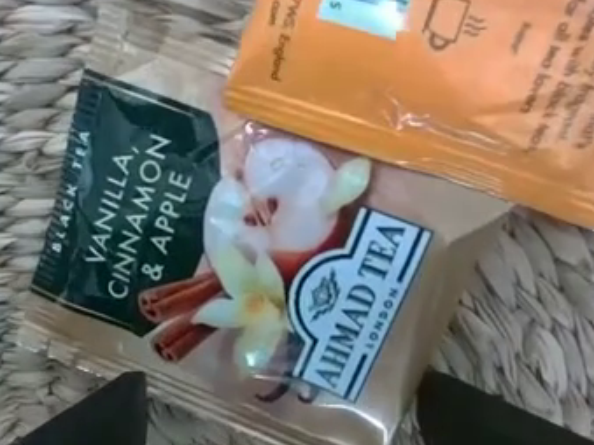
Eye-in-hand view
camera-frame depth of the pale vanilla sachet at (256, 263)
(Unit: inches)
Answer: 4 inches
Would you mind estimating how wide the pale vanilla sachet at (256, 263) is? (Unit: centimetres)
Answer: 7 centimetres
